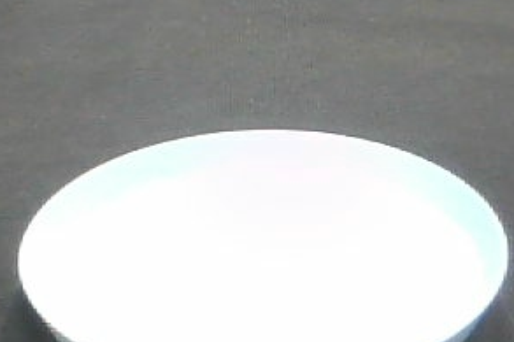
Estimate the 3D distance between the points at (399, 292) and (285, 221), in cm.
6.8
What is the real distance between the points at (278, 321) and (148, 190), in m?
0.12
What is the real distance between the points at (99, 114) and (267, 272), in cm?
20.9
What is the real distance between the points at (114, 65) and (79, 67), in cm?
2.4
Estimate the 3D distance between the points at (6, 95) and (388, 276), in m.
0.30
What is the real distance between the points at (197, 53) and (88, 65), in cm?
7.5
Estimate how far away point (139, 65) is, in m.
0.58
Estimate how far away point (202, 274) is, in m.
0.34
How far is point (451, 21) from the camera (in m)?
0.66
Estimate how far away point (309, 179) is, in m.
0.41
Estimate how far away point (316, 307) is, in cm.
31.6
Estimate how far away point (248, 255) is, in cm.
35.0
